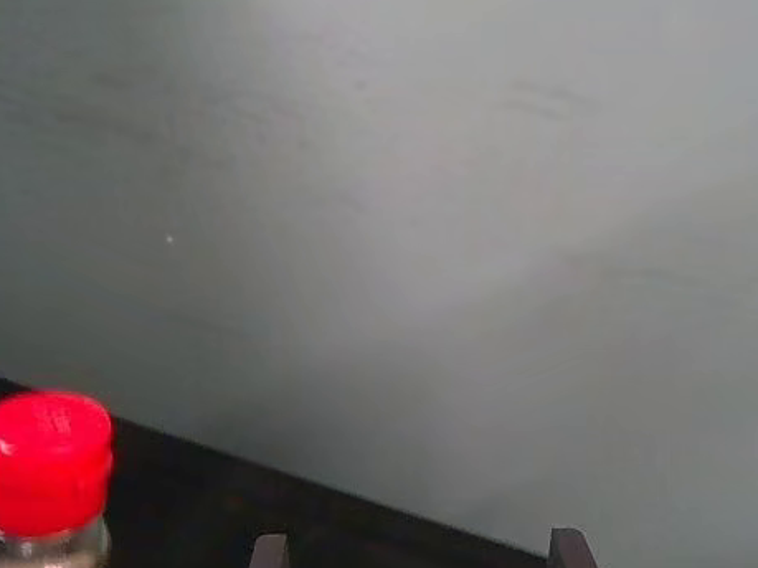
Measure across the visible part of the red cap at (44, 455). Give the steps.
Physical size ≈ 3.6 cm
Opposite edges: (44, 392), (44, 535)
Size in the image = 535 - 392 = 143 px
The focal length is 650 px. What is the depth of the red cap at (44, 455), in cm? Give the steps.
Distance = focal length * physical size / size in the image = 650 * 3.6 / 143 = 16.4 cm
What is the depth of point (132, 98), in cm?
68.8
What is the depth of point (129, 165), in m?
0.711
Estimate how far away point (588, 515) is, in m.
0.728
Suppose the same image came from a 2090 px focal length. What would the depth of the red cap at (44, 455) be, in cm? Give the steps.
Distance = focal length * physical size / size in the image = 2090 * 3.6 / 143 = 52.6 cm
